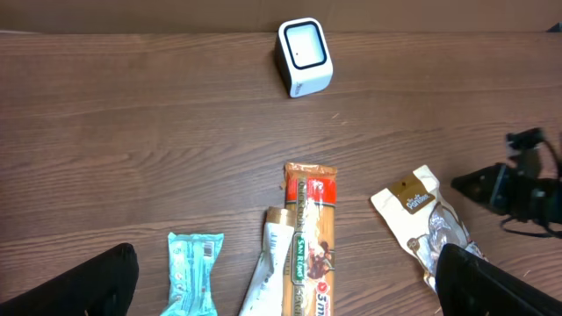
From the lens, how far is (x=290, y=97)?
0.582m

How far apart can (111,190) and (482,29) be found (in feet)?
3.057

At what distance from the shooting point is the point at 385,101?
62.0cm

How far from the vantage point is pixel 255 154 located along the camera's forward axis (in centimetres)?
53.1

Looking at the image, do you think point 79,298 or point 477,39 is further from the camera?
point 477,39

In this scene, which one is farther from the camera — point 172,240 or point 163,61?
point 163,61

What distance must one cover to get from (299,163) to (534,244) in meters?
0.511

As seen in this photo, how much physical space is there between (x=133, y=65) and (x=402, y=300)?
0.657 m

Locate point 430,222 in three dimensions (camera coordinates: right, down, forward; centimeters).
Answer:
(27.2, 11.6, 52.0)

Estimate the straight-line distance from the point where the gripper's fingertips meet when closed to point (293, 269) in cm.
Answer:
38.3

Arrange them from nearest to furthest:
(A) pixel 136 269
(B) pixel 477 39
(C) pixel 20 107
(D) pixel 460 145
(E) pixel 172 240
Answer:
(A) pixel 136 269, (E) pixel 172 240, (C) pixel 20 107, (D) pixel 460 145, (B) pixel 477 39

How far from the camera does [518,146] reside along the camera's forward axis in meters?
0.427

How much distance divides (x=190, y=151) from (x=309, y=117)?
24.0 cm

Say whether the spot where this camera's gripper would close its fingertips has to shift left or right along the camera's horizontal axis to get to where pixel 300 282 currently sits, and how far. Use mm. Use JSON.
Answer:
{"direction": "right", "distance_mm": 30}

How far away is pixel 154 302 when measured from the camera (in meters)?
0.430

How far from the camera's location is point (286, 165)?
527 millimetres

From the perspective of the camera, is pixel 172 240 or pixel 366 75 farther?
pixel 366 75

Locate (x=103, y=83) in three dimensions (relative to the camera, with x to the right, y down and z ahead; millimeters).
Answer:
(-331, -139, 523)

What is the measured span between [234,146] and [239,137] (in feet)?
0.064

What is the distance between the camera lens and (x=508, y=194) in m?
0.410

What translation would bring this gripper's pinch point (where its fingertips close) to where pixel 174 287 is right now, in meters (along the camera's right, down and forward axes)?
(-0.159, 0.156, 0.324)

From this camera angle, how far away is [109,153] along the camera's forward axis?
0.486 m

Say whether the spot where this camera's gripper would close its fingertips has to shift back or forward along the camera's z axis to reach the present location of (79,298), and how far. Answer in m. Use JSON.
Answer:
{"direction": "back", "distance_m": 0.026}

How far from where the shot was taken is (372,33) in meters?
0.675

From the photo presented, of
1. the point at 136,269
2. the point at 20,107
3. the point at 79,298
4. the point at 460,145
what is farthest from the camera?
the point at 460,145

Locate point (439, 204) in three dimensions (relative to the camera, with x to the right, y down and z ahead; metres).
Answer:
(0.297, 0.087, 0.535)

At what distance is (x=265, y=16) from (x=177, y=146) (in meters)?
0.321
